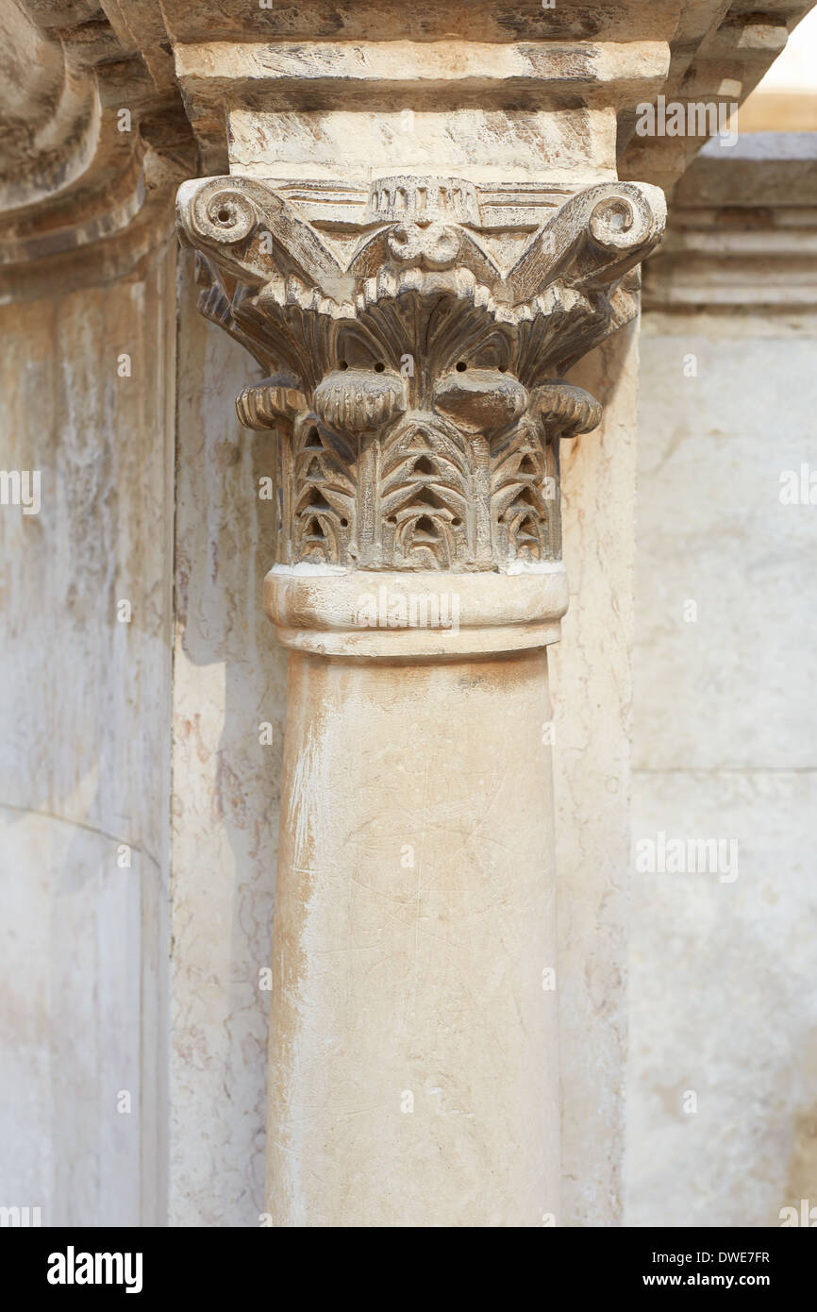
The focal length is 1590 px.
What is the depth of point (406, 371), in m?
1.55
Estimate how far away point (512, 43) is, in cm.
151.2
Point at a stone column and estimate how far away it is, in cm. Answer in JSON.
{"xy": [416, 672], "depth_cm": 159.7}
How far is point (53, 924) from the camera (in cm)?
227.8
